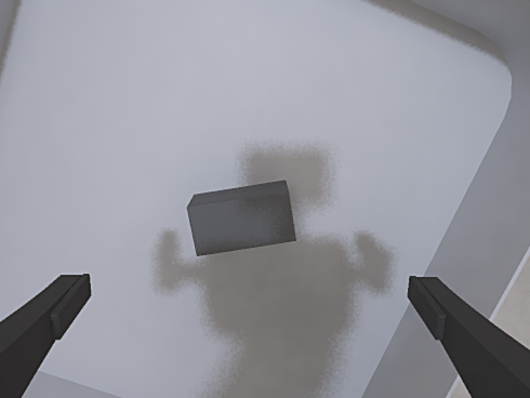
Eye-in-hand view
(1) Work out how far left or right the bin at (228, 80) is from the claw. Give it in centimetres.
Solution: 1.4 centimetres to the left
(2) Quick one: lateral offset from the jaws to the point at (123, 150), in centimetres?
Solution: 7.7 centimetres to the left
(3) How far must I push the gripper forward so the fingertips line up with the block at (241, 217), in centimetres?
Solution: 9.0 centimetres
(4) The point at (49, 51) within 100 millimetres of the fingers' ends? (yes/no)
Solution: no
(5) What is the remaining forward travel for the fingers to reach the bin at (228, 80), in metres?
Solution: 0.120 metres
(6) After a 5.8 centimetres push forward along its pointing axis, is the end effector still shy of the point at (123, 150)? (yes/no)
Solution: yes
